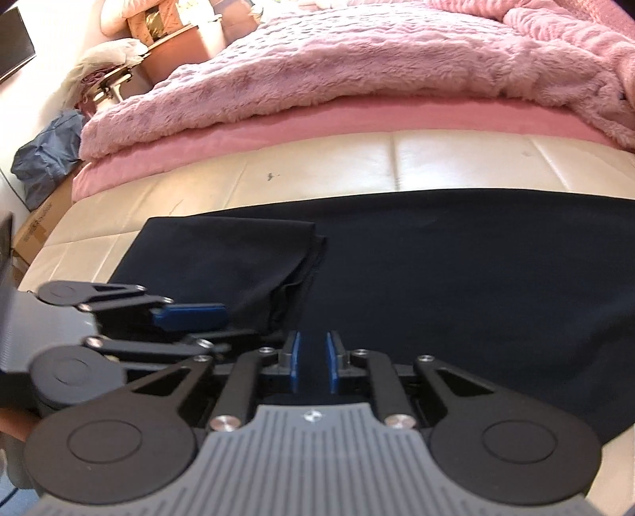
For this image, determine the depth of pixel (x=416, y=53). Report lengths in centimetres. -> I'd say 33.6 centimetres.
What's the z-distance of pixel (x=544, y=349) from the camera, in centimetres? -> Somewhere near 13.4 centimetres.
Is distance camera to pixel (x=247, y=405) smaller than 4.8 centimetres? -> No
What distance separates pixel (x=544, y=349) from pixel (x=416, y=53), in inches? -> It's about 16.4 inches.
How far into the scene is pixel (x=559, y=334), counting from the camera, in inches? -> Looks like 5.3 inches.
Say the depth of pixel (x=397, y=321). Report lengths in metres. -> Depth: 0.177 metres.
